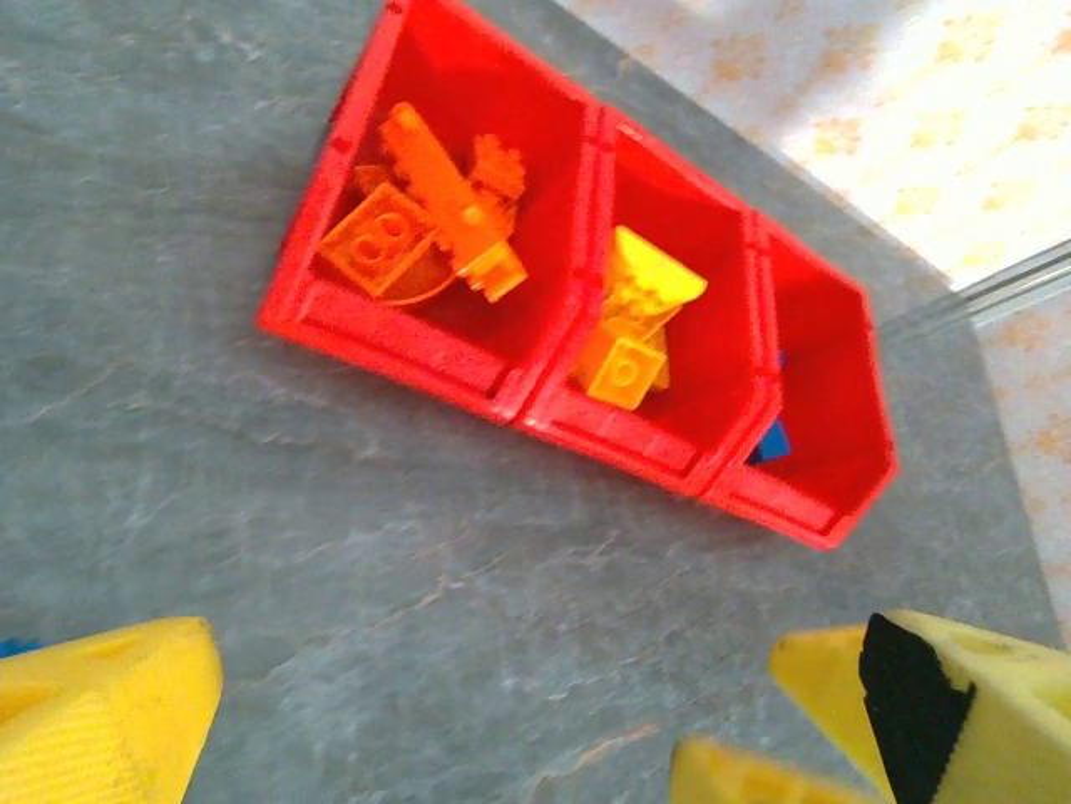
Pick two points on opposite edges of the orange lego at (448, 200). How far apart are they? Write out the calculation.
Physical size: about 2.1 cm
Edge pixels: (430, 213), (470, 187)
Size in pixels = sqrt((470 - 430)^2 + (213 - 187)^2) = 48 px
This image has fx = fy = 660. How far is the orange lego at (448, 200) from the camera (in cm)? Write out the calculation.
Depth = focal length * physical size / size in pixels = 660 * 2.1 / 48 = 28.9 cm
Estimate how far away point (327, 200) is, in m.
0.241
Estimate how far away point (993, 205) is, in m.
0.715
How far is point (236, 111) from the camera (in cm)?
31.7
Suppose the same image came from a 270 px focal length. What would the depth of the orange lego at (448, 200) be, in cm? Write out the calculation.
Depth = focal length * physical size / size in pixels = 270 * 2.1 / 48 = 11.8 cm
